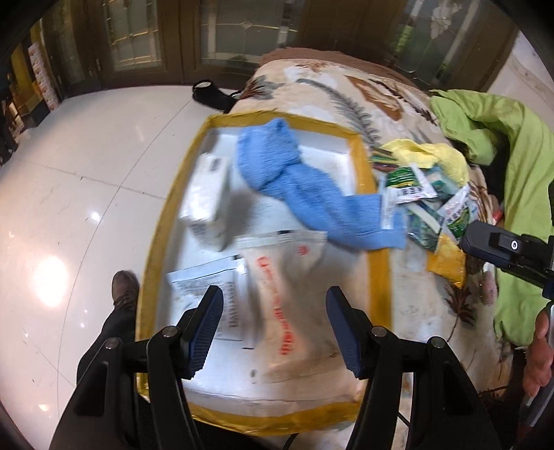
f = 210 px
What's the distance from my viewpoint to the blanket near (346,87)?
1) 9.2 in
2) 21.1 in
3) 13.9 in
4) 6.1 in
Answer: 3) 13.9 in
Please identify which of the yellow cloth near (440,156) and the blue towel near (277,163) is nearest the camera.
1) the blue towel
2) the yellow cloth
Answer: 1) the blue towel
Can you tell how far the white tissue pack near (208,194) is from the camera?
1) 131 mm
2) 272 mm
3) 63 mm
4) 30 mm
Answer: 1) 131 mm
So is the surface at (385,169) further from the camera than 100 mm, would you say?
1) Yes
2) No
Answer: 1) Yes
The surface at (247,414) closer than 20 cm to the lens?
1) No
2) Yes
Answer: 2) Yes
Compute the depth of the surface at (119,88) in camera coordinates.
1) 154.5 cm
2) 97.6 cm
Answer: 2) 97.6 cm
